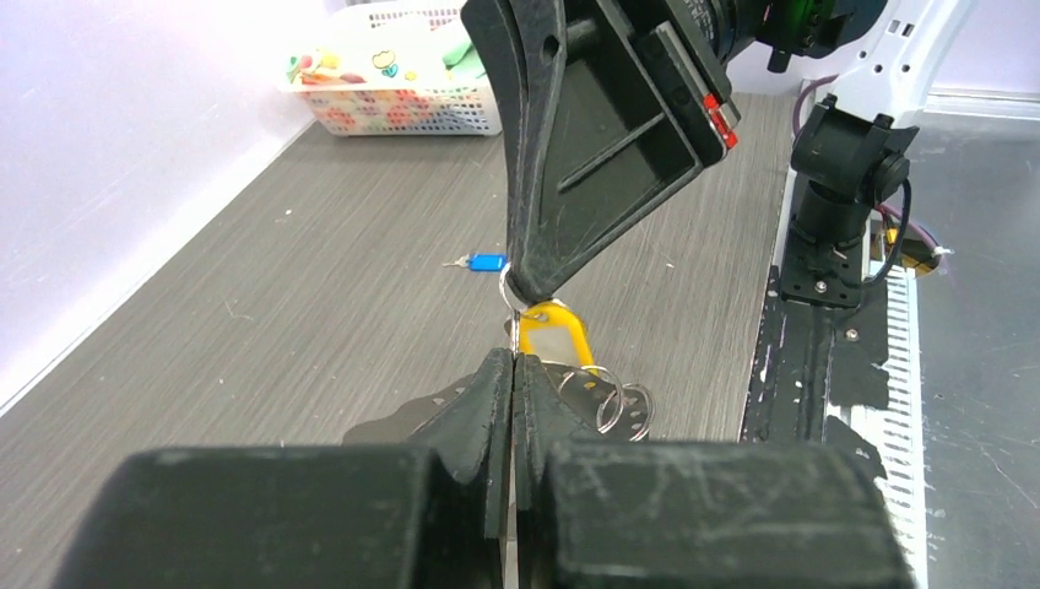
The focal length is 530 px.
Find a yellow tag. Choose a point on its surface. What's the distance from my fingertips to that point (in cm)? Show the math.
Where the fingertips would meet: at (510, 361), depth ~ 14.9 cm
Yellow tag: at (553, 338), depth ~ 17.2 cm
Ahead = object depth - fingertip depth = 17.2 - 14.9 = 2.3 cm
Right of the fingertips ~ 1.3 cm
Down from the fingertips ~ -0.5 cm
Total distance = sqrt(ahead**2 + right**2 + down**2) = sqrt(2.3**2 + 1.3**2 + (-0.5)**2) = 2.7 cm
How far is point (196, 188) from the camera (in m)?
0.73
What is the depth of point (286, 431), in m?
0.50
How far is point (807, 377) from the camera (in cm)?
45.8
